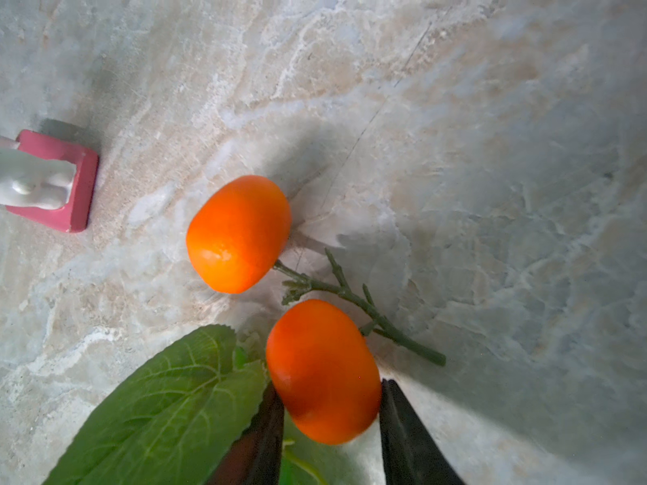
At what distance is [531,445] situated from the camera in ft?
0.30

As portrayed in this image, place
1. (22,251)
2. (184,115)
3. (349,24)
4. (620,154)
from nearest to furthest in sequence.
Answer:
(620,154)
(349,24)
(184,115)
(22,251)

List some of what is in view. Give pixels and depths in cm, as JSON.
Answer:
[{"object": "thin green twig", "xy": [355, 300], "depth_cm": 11.3}]

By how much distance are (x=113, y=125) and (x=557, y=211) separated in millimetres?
226

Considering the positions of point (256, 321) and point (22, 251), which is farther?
point (22, 251)

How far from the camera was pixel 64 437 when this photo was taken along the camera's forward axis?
17.5 centimetres

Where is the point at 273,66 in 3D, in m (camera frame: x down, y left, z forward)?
(-0.078, 0.023, 0.129)

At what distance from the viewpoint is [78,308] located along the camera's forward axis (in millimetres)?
173

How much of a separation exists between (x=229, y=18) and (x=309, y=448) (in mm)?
196

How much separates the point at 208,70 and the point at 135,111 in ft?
0.18

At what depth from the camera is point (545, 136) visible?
3.61 inches

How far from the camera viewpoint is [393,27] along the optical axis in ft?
0.36

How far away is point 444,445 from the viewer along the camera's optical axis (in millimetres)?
101

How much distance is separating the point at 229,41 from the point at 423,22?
0.307ft

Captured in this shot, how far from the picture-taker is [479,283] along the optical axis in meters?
0.10

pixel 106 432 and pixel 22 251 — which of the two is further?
pixel 22 251

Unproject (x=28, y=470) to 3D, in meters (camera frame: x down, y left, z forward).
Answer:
(0.140, 0.193, 0.186)

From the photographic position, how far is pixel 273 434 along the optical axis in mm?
79
